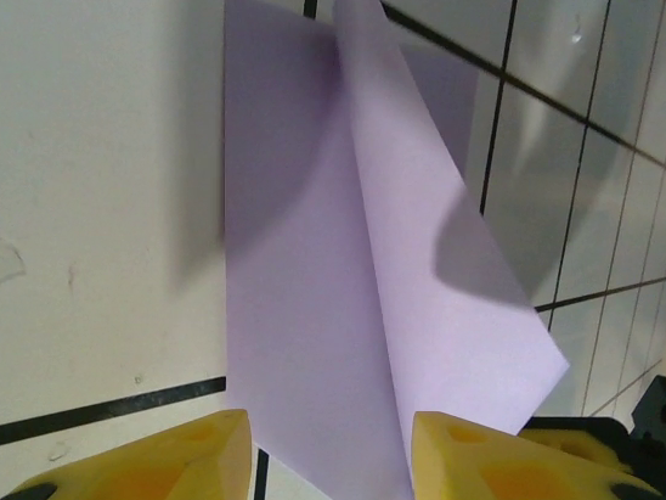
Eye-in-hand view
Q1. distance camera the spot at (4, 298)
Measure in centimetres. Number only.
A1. 8.0

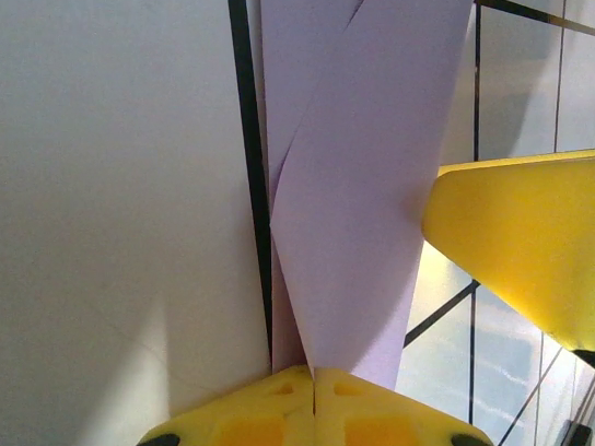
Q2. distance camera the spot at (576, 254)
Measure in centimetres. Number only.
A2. 7.0

